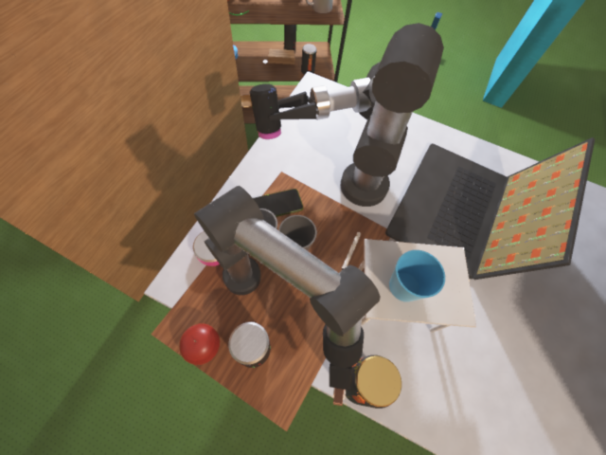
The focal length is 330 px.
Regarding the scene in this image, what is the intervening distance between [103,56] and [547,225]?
1035 mm

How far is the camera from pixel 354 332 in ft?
1.480

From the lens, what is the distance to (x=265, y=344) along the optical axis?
59.9 centimetres

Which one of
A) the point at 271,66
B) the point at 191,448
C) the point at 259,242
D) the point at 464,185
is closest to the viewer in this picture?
the point at 259,242

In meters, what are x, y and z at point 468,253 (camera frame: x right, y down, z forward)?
(0.412, 0.065, 0.813)

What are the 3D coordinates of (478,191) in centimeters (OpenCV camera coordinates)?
(48.6, -10.1, 90.2)

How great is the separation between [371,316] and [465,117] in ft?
5.700

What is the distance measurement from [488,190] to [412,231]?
0.270 metres

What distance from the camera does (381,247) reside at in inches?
25.92

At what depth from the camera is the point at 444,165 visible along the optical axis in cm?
93.5

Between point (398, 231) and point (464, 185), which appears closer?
point (398, 231)

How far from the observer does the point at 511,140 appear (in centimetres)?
183.7

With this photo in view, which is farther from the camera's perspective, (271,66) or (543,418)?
(271,66)

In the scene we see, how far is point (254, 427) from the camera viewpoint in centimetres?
115.5

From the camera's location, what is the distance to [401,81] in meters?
0.537

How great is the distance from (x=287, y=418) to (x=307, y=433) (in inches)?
24.57

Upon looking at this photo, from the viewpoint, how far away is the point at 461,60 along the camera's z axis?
6.979ft
